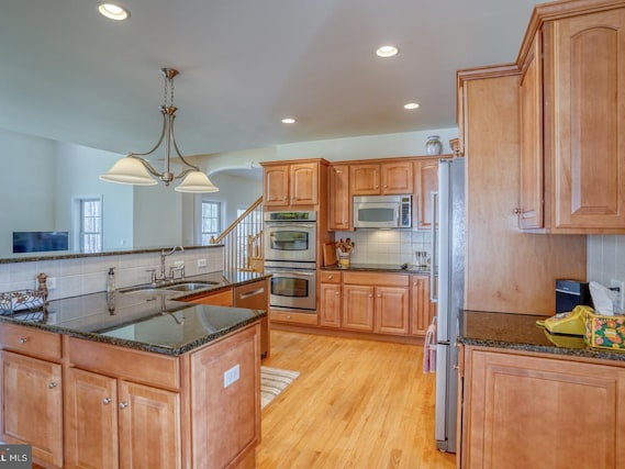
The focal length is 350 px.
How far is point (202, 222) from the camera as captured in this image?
8.35 metres

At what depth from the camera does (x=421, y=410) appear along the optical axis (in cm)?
272

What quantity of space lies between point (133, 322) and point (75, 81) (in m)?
2.57

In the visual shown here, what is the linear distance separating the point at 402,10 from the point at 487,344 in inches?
74.2

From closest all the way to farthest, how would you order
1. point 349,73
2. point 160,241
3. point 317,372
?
point 349,73 → point 317,372 → point 160,241

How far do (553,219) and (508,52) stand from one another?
172 cm

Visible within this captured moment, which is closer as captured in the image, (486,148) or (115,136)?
(486,148)

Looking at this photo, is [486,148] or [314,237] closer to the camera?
[486,148]

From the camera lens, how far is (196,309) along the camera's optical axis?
2066mm

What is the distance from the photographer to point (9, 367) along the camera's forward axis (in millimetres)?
1930

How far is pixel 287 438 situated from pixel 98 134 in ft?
15.6

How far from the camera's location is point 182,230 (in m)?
7.15

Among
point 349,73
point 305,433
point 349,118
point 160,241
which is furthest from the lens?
point 160,241

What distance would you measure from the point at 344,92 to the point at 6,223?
7.45 metres

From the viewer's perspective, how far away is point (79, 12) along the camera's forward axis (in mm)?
2078

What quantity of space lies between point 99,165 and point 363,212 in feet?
19.7

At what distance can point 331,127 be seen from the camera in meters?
4.47

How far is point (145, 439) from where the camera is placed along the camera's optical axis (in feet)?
5.03

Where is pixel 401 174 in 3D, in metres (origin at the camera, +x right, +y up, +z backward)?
(1.11, 0.75, -4.38)

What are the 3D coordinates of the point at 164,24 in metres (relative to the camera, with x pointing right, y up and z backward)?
(-0.94, 1.33, -2.21)

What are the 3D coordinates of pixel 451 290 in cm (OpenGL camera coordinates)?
(90, -36, -226)

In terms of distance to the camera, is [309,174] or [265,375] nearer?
[265,375]

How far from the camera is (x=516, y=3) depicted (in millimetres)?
2015
